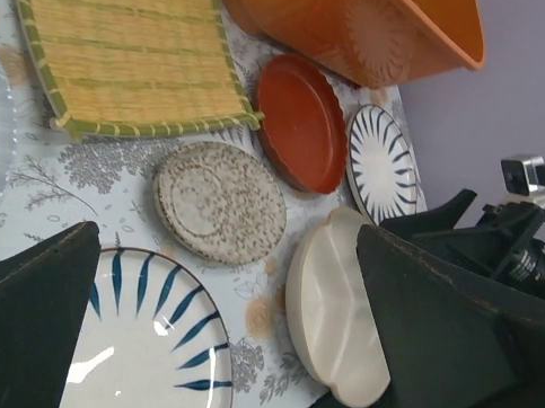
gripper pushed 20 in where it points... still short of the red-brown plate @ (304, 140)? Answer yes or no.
no
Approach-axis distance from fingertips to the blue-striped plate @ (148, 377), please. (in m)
The blue-striped plate @ (148, 377): 0.013 m.
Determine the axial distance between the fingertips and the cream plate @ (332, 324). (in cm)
10.3 cm in the pointing direction.
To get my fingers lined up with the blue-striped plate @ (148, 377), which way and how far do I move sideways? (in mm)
Probably 60 mm to the left.
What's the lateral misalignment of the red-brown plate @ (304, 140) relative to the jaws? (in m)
For the red-brown plate @ (304, 140): 0.089 m to the right.
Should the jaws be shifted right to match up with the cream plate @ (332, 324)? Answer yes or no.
yes
